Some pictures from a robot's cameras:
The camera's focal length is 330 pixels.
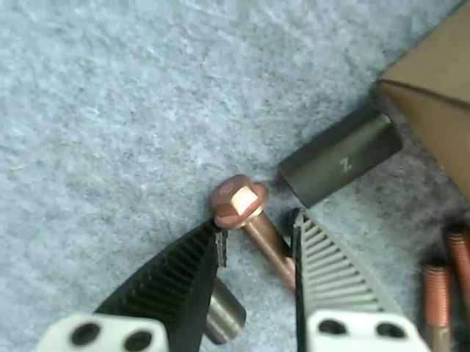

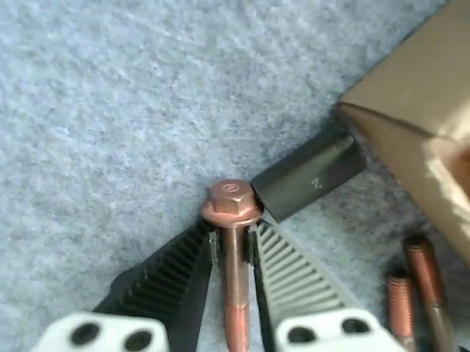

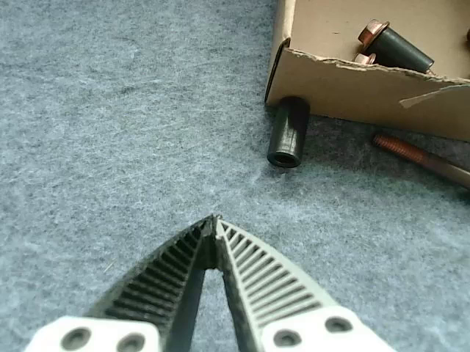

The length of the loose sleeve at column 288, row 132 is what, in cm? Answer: 3.9 cm
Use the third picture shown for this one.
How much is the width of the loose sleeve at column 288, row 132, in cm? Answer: 1.7 cm
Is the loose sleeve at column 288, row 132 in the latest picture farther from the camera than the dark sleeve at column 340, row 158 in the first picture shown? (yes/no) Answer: yes
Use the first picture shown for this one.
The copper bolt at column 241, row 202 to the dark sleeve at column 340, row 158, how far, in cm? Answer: 3.3 cm
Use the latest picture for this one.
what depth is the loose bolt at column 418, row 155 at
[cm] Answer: 17.7 cm
